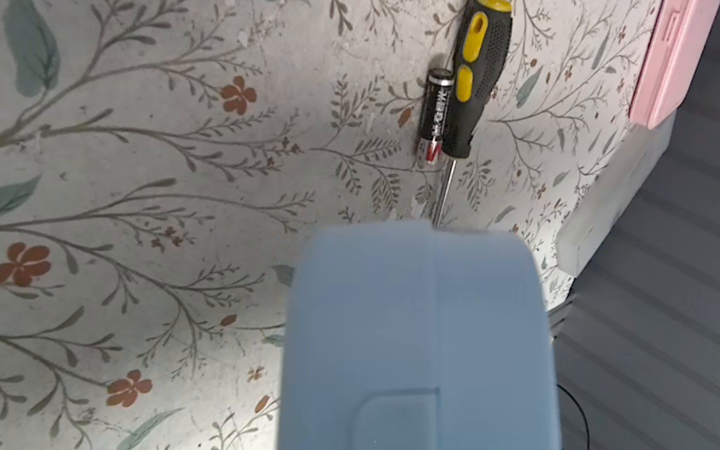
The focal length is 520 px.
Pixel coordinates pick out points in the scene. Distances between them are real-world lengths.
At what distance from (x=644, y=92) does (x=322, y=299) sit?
532 mm

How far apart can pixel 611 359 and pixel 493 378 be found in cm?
72.2

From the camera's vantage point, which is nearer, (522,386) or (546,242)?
(522,386)

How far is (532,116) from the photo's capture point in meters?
0.380

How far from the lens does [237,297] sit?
24.5cm

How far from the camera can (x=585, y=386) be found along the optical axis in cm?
72.7

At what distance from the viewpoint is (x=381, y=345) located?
0.240 ft

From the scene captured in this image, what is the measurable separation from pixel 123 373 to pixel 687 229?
632 mm

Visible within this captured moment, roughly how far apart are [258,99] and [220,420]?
0.520ft

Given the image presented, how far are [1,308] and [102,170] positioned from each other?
51mm

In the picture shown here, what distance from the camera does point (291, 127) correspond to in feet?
0.741

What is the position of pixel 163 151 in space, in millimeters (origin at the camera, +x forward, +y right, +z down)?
(191, -67, -23)

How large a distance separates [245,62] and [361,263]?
0.455 feet

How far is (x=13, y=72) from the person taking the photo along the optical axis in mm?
152

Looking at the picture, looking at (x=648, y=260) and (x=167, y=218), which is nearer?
(x=167, y=218)

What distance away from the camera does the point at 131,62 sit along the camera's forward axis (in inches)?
6.75

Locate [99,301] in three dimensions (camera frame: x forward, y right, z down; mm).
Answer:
(198, -92, 26)

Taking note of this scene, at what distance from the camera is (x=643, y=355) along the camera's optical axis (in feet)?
2.167

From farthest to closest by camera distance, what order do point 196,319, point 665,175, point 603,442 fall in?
point 603,442 → point 665,175 → point 196,319

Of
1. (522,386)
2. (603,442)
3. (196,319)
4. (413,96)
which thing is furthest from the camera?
(603,442)

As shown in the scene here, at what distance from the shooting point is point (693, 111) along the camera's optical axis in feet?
1.931

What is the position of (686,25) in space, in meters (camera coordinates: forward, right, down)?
(0.455, 0.297, -0.168)

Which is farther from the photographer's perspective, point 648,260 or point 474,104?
point 648,260
